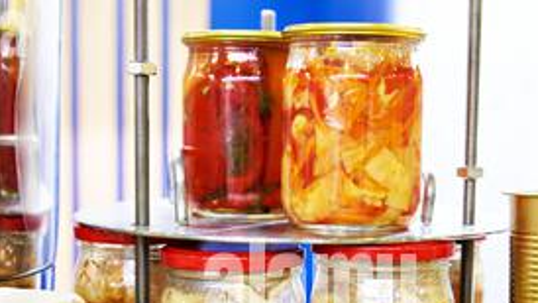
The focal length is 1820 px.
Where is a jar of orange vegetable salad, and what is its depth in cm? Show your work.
Pixel: (352, 126)
Edge pixels: (352, 231), (354, 24)
Apparent size = sqrt((354 - 352)^2 + (231 - 24)^2) = 207 px
Physical size: about 12.3 cm
Depth = focal length * physical size / apparent size = 1820 * 12.3 / 207 = 108.1 cm
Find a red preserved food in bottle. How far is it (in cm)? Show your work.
Pixel: (234, 122)
Edge pixels: (232, 213), (234, 32)
Apparent size = sqrt((234 - 232)^2 + (213 - 32)^2) = 181 px
Physical size: about 11.3 cm
Depth = focal length * physical size / apparent size = 1820 * 11.3 / 181 = 113.6 cm
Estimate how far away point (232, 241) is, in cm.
104.6
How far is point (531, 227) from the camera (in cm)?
106.3
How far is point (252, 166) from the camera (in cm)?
114.4
